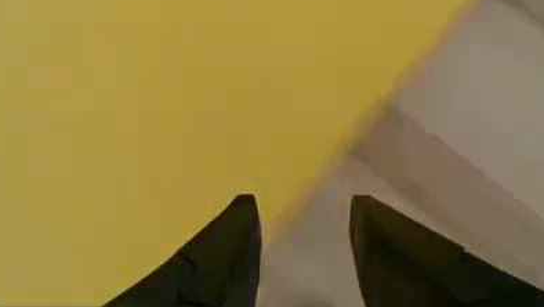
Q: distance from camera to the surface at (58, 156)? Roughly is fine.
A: It's 8 in away.
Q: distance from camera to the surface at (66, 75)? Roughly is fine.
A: It's 8 in away.
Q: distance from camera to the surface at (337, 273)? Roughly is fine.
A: It's 8 in away.
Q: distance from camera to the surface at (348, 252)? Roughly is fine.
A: It's 8 in away.
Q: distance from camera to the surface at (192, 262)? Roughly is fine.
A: It's 3 in away.
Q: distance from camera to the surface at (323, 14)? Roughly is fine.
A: It's 7 in away.
